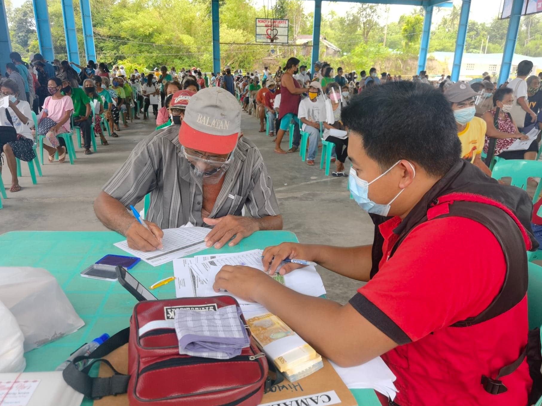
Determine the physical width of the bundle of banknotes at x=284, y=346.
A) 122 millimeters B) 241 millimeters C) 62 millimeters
C
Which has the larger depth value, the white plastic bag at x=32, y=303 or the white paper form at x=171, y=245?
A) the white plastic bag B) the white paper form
B
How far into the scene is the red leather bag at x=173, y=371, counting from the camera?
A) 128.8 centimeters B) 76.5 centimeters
B
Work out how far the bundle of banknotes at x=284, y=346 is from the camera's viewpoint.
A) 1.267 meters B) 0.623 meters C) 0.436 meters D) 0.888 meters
D
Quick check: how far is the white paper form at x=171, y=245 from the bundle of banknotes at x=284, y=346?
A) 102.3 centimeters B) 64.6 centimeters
B
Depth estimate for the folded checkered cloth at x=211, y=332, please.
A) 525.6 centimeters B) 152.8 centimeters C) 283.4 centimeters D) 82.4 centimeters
D
